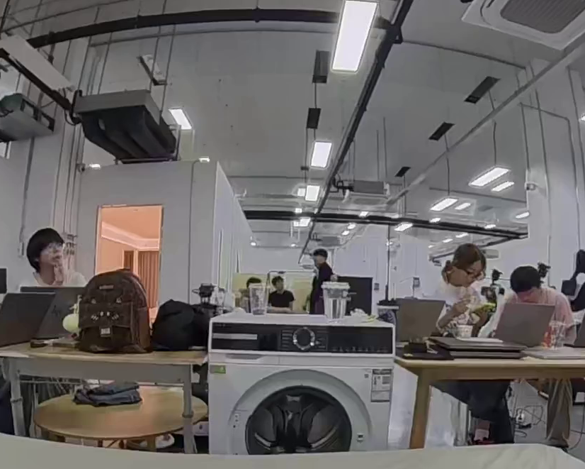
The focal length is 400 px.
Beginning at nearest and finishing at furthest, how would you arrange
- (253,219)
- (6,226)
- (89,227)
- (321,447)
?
(321,447) → (6,226) → (89,227) → (253,219)

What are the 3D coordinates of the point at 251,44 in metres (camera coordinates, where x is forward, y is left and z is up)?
(6.262, 0.636, 3.154)

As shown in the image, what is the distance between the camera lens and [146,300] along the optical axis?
127.2 centimetres

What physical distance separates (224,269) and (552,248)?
539.2cm

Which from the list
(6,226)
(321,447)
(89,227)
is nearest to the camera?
(321,447)

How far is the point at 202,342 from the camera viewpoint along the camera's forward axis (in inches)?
50.84

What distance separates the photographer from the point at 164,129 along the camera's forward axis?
19.335 ft

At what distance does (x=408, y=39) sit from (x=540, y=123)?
2545 millimetres

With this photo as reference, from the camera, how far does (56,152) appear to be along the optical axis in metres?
5.581

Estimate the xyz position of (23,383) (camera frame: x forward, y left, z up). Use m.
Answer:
(1.356, 1.135, -0.558)

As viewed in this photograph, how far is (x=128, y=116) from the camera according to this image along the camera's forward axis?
5.047 meters

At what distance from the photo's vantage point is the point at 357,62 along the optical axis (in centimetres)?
417.8

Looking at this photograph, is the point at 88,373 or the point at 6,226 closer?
the point at 88,373

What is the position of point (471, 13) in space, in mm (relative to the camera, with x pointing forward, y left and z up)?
(2889, -1433, 1903)

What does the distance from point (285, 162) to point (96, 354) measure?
730.6cm

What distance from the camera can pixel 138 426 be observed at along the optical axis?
130.6 cm

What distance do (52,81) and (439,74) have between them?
20.175 ft

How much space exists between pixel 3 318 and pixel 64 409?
56.3 centimetres

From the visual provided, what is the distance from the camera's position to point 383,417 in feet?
3.822

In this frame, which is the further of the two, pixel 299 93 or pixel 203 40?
pixel 299 93

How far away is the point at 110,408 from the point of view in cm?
150.2

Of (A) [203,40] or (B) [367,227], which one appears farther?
(B) [367,227]

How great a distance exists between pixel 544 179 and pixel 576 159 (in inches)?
28.38
